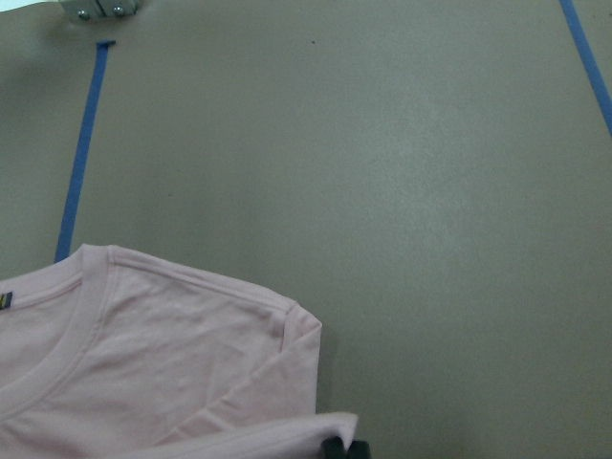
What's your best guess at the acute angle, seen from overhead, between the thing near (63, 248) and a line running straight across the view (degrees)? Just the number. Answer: 89
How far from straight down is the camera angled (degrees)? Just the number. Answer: 25
